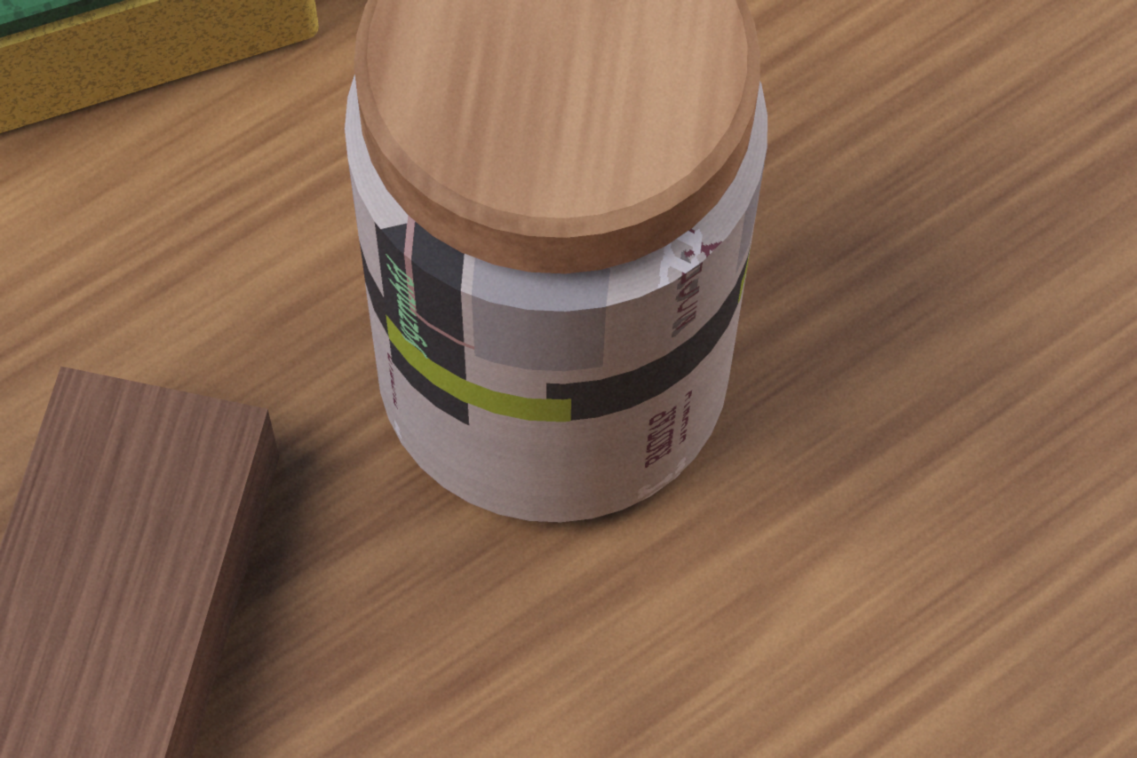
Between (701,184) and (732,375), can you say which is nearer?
(701,184)

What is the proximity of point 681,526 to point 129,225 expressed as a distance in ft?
0.39

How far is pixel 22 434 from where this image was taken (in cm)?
45.2

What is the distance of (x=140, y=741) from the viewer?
406mm

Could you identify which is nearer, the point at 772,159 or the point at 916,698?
the point at 916,698

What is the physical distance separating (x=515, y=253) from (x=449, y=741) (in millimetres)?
110

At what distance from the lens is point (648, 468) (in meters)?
0.43

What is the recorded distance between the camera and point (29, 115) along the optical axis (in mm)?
474

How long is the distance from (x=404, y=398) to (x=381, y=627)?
44 mm

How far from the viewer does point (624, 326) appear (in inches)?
14.64

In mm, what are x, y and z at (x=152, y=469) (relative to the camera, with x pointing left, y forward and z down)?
(71, 426, 15)

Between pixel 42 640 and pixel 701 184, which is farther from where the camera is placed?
pixel 42 640

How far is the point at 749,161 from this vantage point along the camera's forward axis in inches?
14.64

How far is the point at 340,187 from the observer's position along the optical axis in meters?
0.47

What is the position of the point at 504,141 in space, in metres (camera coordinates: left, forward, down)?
(0.009, 0.352, -0.034)

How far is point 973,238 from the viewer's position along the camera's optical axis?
47.1 centimetres

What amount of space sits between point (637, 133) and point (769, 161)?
128 millimetres
